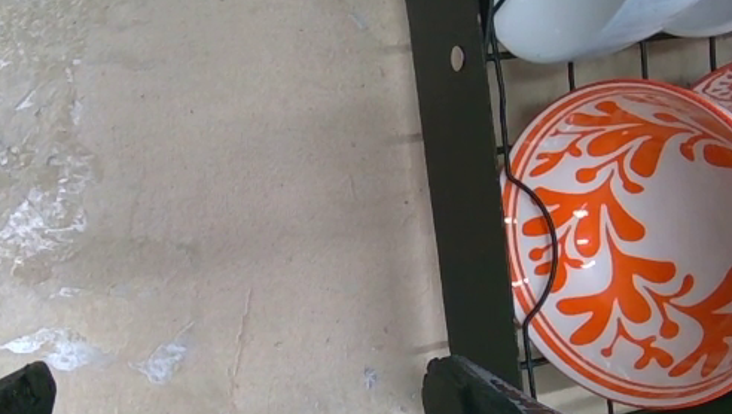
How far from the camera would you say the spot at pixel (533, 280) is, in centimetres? 28.1 cm
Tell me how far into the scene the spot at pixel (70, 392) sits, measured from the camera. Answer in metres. 0.233 m
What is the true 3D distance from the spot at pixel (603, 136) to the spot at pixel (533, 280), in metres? 0.064 m
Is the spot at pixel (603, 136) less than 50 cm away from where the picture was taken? yes
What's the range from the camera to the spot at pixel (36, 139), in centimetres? 23.2 cm
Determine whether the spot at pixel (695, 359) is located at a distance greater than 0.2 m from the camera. yes
